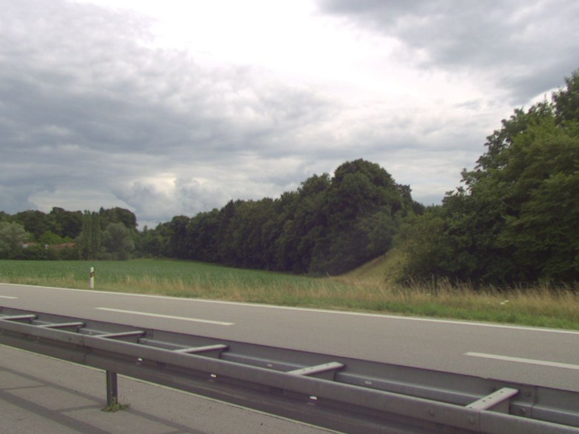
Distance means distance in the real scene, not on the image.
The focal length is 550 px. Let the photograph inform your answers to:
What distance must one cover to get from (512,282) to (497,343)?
2405 cm

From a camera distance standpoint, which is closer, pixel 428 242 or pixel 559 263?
pixel 559 263

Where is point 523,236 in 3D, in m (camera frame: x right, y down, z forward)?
(11.92, 1.01, 28.43)

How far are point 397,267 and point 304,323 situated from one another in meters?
22.1

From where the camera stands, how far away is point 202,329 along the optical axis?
12167 millimetres

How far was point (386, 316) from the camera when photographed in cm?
1517

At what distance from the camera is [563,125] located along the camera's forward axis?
3431 cm

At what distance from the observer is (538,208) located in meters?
27.9

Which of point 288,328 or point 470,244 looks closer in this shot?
point 288,328

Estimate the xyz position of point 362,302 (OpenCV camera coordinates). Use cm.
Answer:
(259, 296, 1958)

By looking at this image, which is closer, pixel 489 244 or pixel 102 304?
pixel 102 304

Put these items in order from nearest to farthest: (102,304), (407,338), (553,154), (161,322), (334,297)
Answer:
(407,338)
(161,322)
(102,304)
(334,297)
(553,154)

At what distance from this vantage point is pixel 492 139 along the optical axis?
4337 cm

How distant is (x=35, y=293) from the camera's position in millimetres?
24365

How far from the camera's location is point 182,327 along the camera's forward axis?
12.5 meters

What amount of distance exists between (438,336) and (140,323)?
23.2 ft

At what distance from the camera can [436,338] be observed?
35.7ft

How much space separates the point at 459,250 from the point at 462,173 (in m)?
13.1

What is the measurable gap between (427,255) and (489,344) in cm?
2266

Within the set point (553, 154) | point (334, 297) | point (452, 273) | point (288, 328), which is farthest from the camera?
point (452, 273)

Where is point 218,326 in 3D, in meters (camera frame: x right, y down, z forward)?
(-1.67, 2.49, 12.74)

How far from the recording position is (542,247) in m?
27.7

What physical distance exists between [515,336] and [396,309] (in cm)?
729
